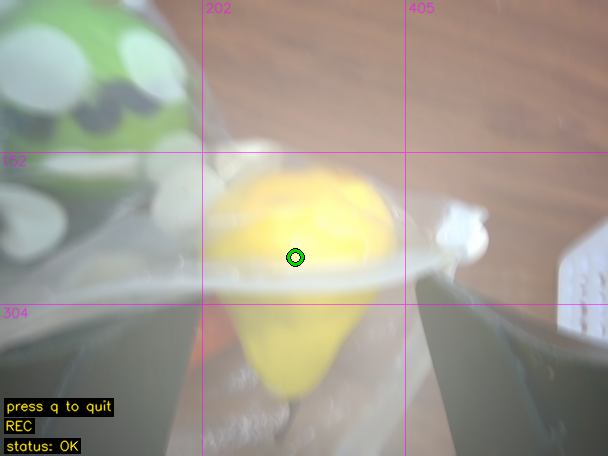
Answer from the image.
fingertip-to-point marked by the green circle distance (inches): 1.4
